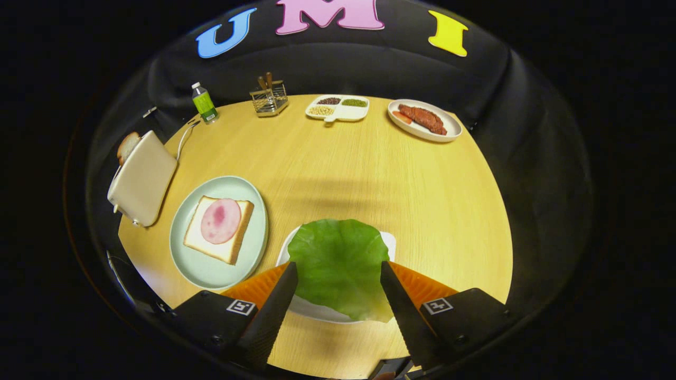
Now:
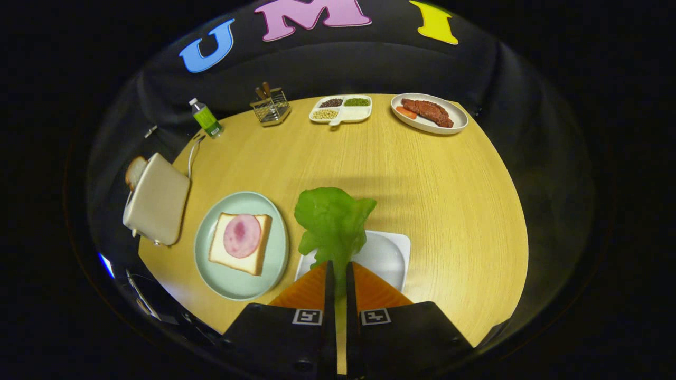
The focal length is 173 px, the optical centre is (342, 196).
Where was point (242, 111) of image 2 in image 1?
[240, 101]
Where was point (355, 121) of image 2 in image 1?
[350, 120]
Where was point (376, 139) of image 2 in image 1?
[369, 139]
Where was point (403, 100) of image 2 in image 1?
[400, 105]
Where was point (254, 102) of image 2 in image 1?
[254, 91]
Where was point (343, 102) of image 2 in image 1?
[341, 101]
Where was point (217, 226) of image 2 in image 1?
[197, 209]
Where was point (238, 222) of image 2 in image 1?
[218, 206]
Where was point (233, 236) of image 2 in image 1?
[212, 221]
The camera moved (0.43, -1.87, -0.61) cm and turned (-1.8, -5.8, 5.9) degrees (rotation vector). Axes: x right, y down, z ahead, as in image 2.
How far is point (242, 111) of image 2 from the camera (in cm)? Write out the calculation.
Same point in image 1: (240, 101)
Lens distortion: too large to triangulate
Depth by eye ≈ 58.4 cm
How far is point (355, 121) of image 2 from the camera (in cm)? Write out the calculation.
Same point in image 1: (350, 120)
Lens distortion: too large to triangulate
Depth by eye ≈ 36.7 cm
